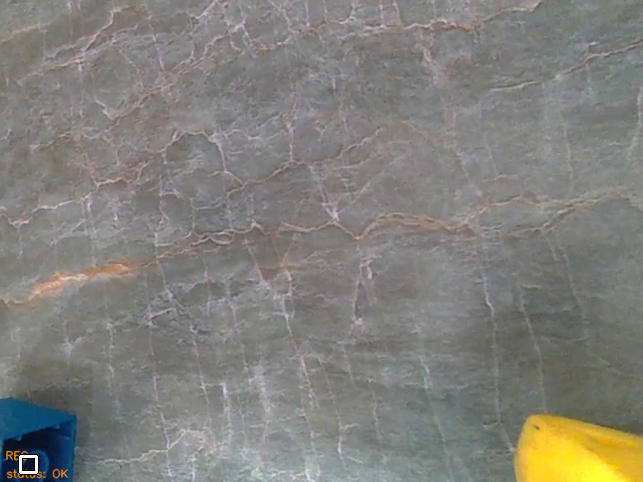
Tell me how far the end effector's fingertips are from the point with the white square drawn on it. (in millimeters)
Approx. 120 millimetres
